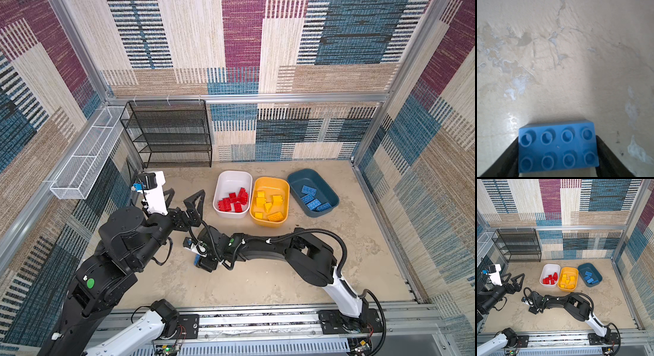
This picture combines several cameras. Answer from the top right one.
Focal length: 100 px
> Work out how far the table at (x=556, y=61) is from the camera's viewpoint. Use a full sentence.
Looking through the camera, the table at (x=556, y=61) is about 11.3 centimetres away.
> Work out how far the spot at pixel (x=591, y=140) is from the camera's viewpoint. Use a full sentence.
Looking through the camera, the spot at pixel (x=591, y=140) is about 7.9 centimetres away.
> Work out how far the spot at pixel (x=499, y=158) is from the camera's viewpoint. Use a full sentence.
Looking through the camera, the spot at pixel (x=499, y=158) is about 5.9 centimetres away.
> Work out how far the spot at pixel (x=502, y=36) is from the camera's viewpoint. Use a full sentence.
Looking through the camera, the spot at pixel (x=502, y=36) is about 11.3 centimetres away.
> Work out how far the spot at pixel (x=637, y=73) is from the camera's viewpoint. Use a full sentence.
Looking through the camera, the spot at pixel (x=637, y=73) is about 11.7 centimetres away.
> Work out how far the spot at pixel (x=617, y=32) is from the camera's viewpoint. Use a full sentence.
Looking through the camera, the spot at pixel (x=617, y=32) is about 12.5 centimetres away.
